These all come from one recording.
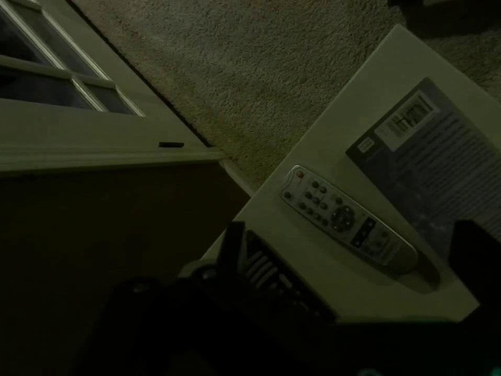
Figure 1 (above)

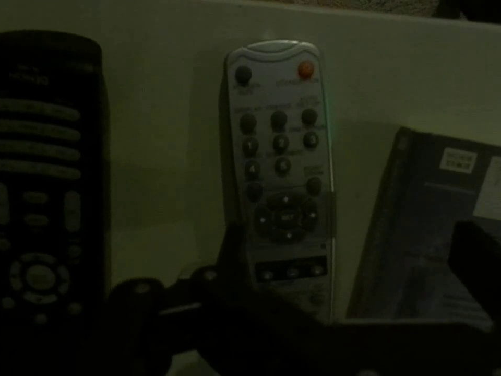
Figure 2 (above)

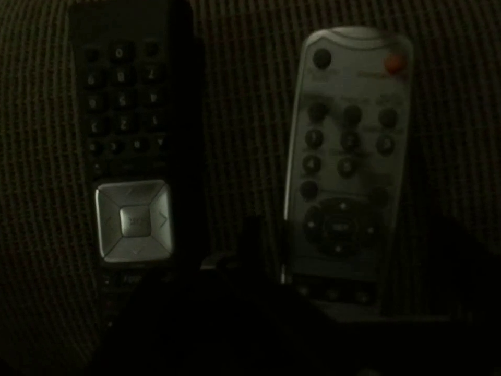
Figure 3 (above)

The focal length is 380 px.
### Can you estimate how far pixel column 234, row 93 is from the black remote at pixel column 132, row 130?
around 5.2 cm

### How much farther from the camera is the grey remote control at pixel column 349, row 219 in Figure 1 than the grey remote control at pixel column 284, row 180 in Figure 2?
22.3 cm

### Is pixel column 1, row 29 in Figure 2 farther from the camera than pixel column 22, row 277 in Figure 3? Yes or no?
no

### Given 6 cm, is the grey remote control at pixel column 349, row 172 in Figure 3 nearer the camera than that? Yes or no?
no

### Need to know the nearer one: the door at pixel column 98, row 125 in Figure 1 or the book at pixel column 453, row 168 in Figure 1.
the book

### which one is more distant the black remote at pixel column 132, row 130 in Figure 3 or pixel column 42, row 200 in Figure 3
pixel column 42, row 200 in Figure 3

